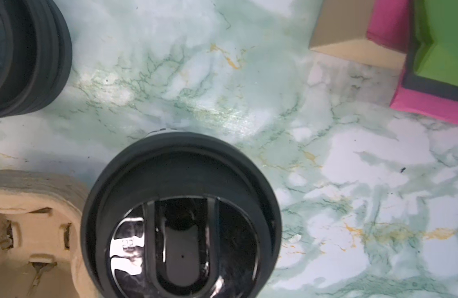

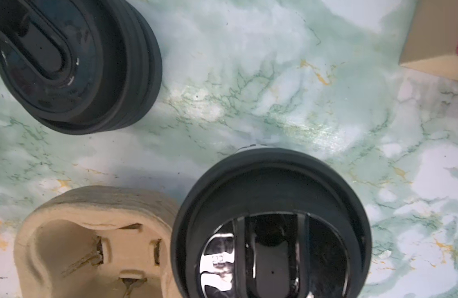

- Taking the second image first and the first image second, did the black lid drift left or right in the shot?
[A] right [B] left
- B
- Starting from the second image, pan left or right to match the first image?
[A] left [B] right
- B
